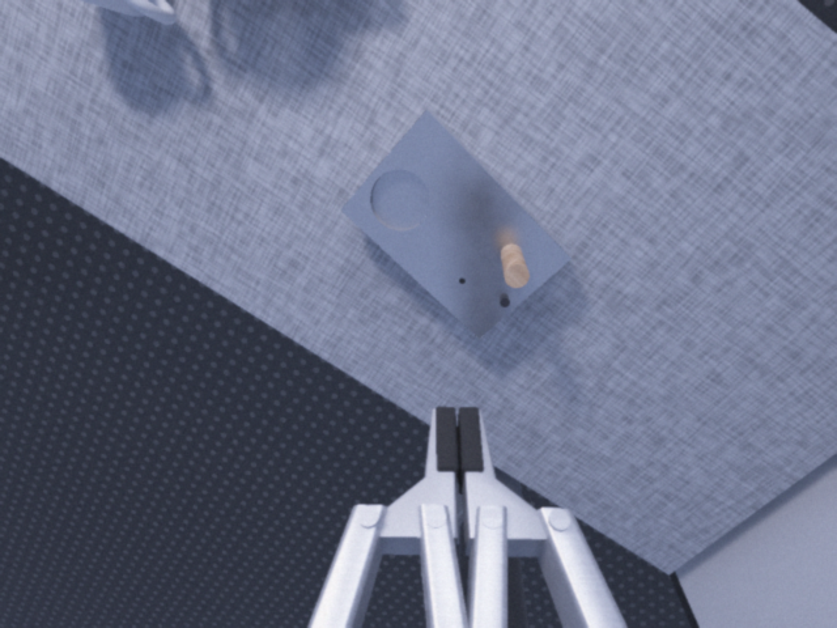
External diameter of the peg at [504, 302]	0.01 meters
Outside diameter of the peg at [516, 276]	0.02 meters
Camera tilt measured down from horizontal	67°
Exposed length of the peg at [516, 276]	0.06 meters
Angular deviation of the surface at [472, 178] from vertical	90°
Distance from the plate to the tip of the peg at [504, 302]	0.01 meters
